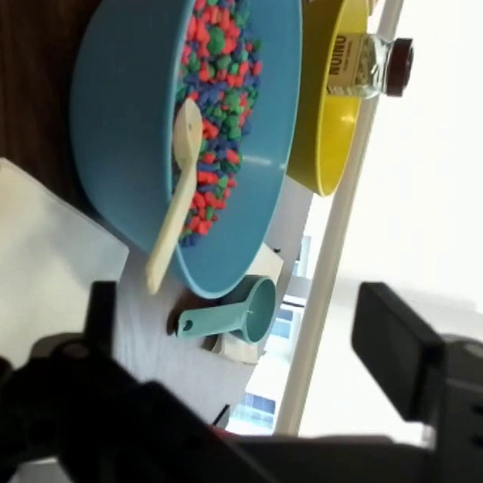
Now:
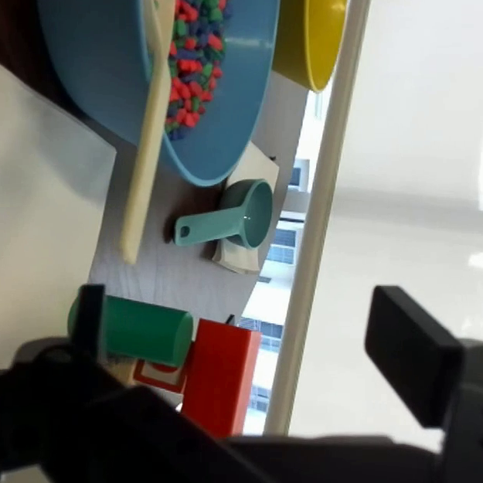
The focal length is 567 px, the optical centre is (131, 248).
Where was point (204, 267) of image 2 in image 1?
[204, 357]
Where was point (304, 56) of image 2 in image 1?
[314, 162]
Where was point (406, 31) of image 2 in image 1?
[412, 133]
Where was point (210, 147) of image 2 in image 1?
[220, 254]
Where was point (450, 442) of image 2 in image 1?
on the gripper
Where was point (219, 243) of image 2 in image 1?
[220, 336]
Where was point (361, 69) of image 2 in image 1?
[367, 164]
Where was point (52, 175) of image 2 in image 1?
[67, 275]
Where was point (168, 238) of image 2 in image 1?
[170, 331]
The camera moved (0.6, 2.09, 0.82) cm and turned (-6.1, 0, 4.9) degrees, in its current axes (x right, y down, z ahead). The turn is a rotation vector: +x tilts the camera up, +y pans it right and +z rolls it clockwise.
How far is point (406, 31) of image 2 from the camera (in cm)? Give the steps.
Same point in image 1: (412, 133)
Lens distortion: small
With the camera's turn undone = (412, 133) rotated by (6.1, 0, -4.9) degrees = (407, 44)
Shift in y = 44 - 31 = 13 px
Pixels from centre = 44 - 248 = -204 px
Depth = (focal length * move down - pixels from centre * move ahead) / shift = (567 * 2.09 - (-204) * 0.82) / 13 = (1185.03 - (-167.28)) / 13 = 1352.31 / 13 = 104.0 cm
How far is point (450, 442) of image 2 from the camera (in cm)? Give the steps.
Same point in image 1: it moves with the camera, so can't triangulate
Depth: about 8.6 cm
